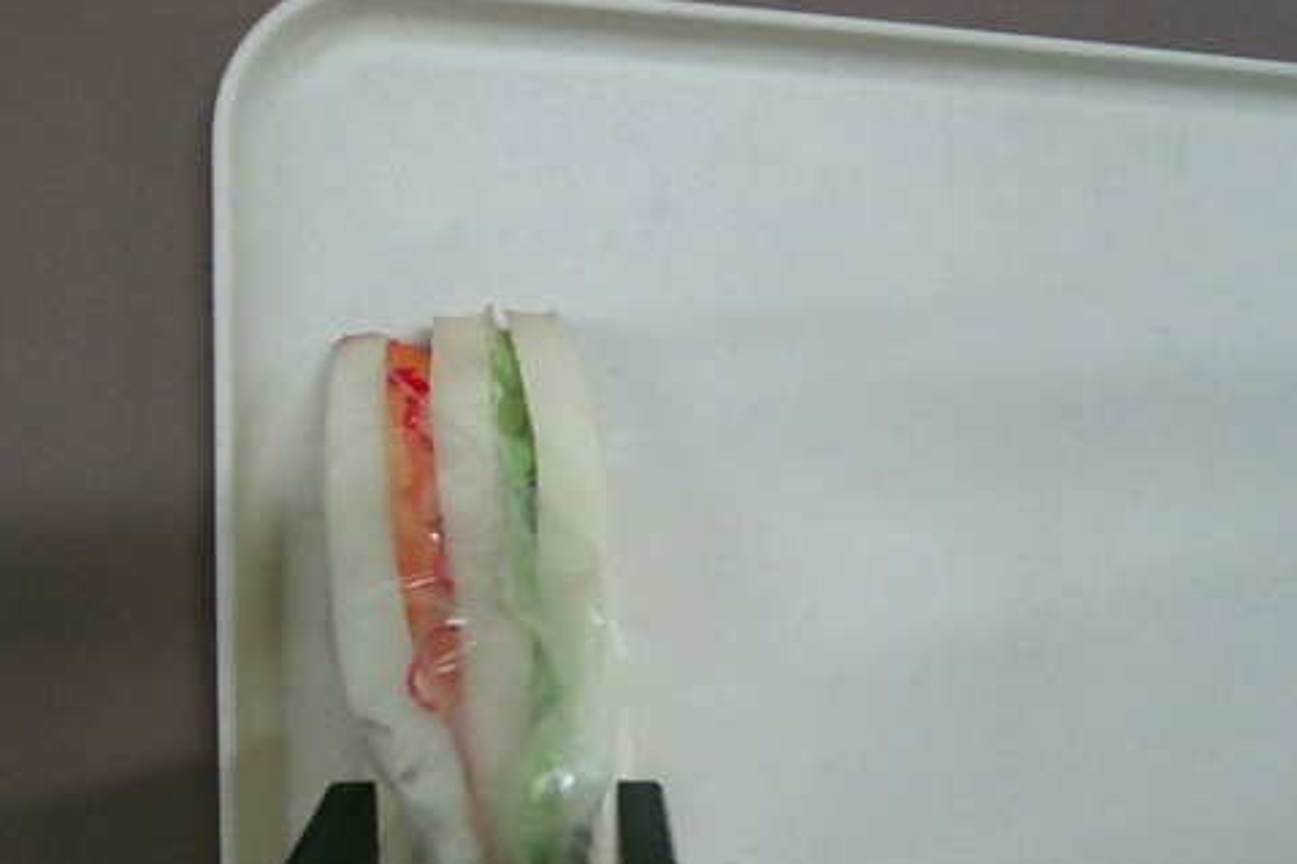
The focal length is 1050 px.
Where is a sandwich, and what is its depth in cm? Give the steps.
Location: (472, 540)
Edges: (343, 686), (619, 679)
Size in the image = sqrt((619 - 343)^2 + (686 - 679)^2) = 276 px
Real size: about 4.0 cm
Depth = focal length * real size / size in the image = 1050 * 4.0 / 276 = 15.2 cm
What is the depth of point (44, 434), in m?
0.21
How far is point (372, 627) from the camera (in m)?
0.15
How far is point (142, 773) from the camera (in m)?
0.21
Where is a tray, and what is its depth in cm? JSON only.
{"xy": [981, 434], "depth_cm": 25.9}
